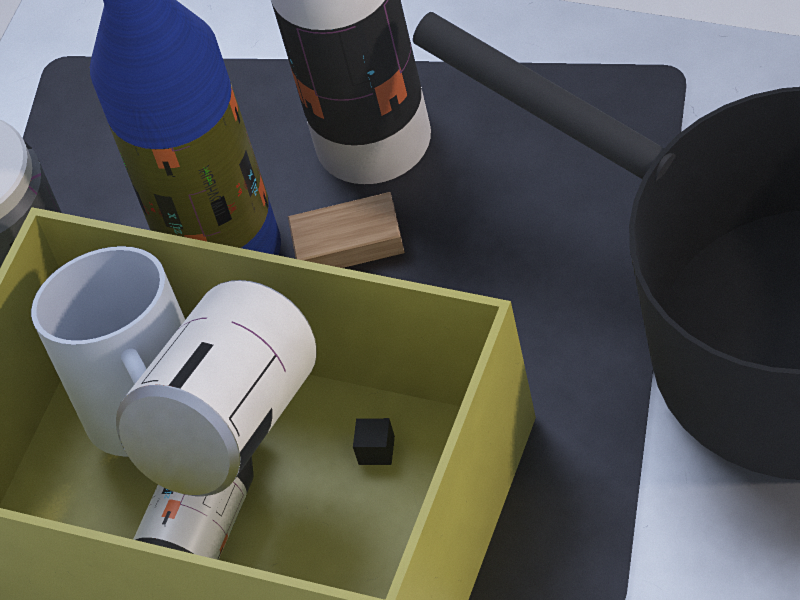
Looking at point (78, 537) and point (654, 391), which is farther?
point (654, 391)

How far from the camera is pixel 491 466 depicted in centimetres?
147.5

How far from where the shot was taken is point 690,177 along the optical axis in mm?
1534

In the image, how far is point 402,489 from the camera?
5.011 ft

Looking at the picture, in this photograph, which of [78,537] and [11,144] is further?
[11,144]

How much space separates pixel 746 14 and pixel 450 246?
1199mm

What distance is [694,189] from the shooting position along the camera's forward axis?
1.545 metres

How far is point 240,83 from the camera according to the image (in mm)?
1734

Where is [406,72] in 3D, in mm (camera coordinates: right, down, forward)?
(4, -141, 1612)

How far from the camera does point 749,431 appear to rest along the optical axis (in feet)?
4.800

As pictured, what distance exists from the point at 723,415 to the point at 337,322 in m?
0.231

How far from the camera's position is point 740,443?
4.857 ft

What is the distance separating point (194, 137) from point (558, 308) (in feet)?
0.817

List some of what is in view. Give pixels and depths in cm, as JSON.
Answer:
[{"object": "block", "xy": [347, 232], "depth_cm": 162.3}, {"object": "mug", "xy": [97, 310], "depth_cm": 154.4}]

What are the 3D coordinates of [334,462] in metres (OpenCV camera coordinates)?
(-0.039, 0.096, 1.546)

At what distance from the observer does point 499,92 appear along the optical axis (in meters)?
1.534

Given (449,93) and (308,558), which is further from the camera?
(449,93)

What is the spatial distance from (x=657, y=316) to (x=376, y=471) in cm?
20.5
